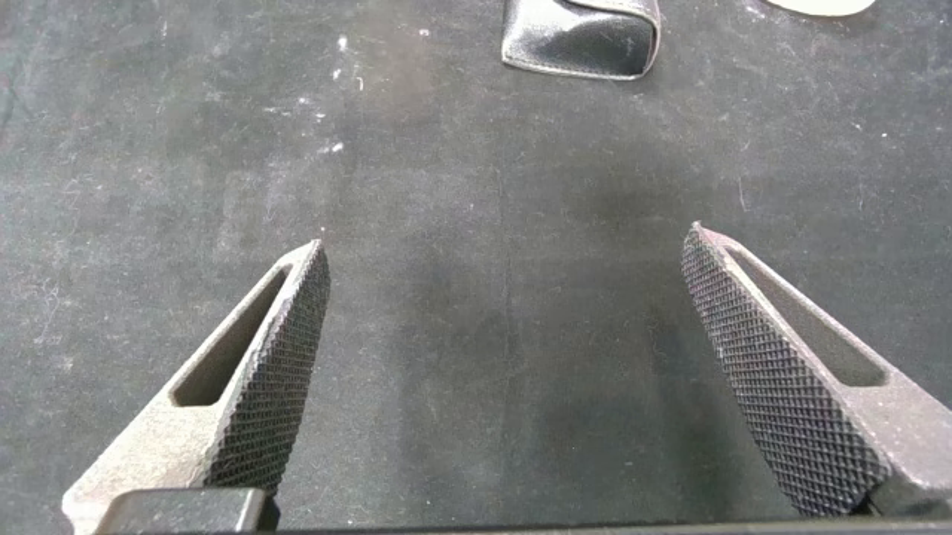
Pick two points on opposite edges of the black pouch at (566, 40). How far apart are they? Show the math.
Actual size ≈ 7.9 cm
Opposite edges: (502, 40), (659, 40)
Size in pixels = 659 − 502 = 157 px
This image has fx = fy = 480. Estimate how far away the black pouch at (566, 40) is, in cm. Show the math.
Depth = focal length × actual size / size in pixels = 480 × 7.9 / 157 = 24.2 cm
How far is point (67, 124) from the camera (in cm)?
23.0
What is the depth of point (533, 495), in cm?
17.4
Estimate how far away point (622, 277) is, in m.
0.201
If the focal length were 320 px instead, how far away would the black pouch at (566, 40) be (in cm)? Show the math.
Depth = focal length × actual size / size in pixels = 320 × 7.9 / 157 = 16.1 cm
